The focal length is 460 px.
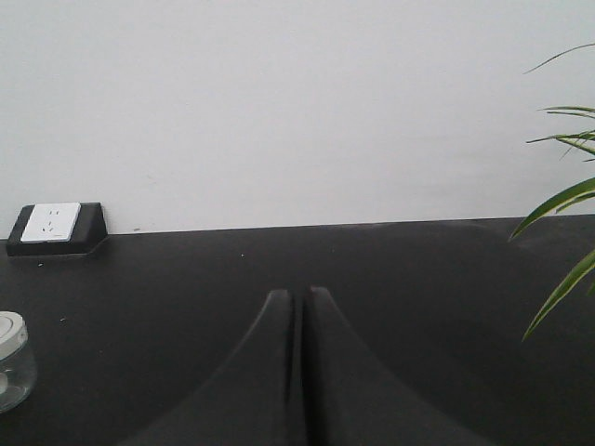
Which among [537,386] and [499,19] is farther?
[499,19]

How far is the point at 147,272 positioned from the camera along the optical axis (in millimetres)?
747

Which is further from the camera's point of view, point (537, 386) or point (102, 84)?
point (102, 84)

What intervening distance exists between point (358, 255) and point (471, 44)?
0.426 meters

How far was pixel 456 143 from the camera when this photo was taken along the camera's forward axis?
880 millimetres

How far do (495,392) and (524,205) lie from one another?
0.575 meters

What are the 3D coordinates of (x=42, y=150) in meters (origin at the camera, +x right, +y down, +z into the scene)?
(-0.480, -0.108, 0.857)

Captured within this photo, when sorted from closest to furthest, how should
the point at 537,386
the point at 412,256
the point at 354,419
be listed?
1. the point at 354,419
2. the point at 537,386
3. the point at 412,256

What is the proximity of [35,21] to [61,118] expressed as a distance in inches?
6.50

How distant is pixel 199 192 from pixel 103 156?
18.9 centimetres

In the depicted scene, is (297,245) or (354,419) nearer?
(354,419)

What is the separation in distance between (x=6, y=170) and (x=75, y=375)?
0.536 meters

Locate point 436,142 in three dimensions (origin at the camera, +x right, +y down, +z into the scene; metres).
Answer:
(0.264, -0.127, 0.877)

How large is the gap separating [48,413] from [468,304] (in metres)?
0.515

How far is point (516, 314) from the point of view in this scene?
0.601 meters

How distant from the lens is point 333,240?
33.42 inches

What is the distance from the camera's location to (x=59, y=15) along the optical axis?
2.540ft

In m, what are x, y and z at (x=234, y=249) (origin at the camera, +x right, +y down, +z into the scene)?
(-0.116, 0.074, 0.824)

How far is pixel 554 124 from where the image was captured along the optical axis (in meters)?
0.879

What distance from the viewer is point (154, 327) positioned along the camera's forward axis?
0.597 meters

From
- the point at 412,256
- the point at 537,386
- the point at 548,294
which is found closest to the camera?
the point at 537,386

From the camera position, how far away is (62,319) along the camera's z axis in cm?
62.4

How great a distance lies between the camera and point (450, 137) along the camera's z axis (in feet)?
2.869
